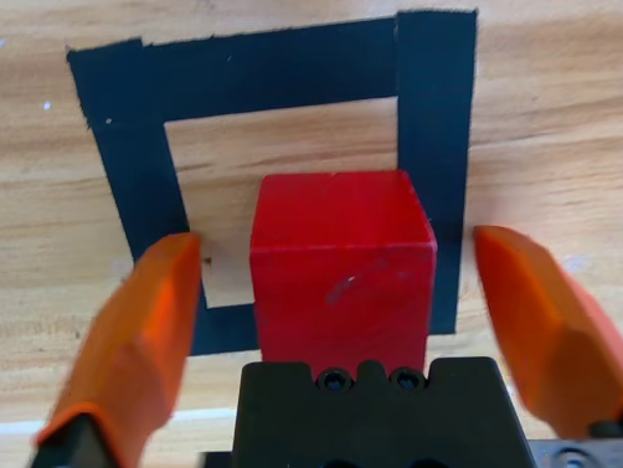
extra camera distance pixel [10, 163] compared to pixel [325, 221] ... 22 mm
camera proximity the red cube located at [340, 271] vs pixel [411, 381] ... pixel [411, 381]
camera range to pixel [425, 256] ... 103 mm
pixel [248, 216] camera depth ... 143 mm
pixel [16, 159] camera distance ... 134 mm
pixel [109, 195] z distance from camera ... 139 mm
